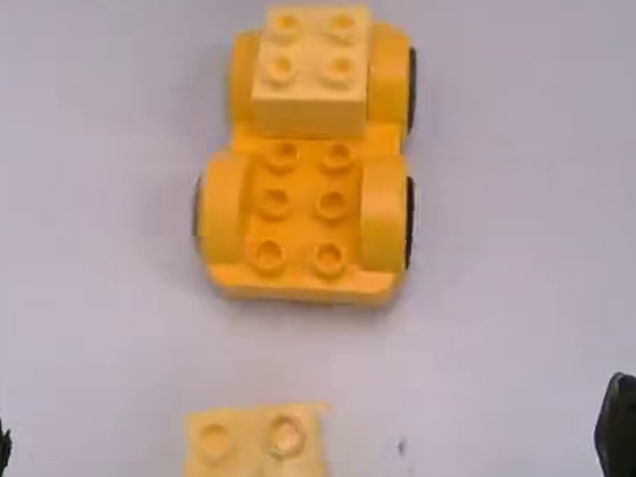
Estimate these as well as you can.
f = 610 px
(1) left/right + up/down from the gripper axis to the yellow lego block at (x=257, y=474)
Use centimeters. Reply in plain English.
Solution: The sideways and vertical offset from the gripper's axis to the yellow lego block at (x=257, y=474) is 1.0 cm to the left and 5.1 cm down.
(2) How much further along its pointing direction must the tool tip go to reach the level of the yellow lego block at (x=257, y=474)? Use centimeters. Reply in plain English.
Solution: The along-axis distance from the fingertips to the yellow lego block at (x=257, y=474) works out to 3.0 cm.
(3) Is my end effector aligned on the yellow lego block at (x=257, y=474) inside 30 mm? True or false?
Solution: false
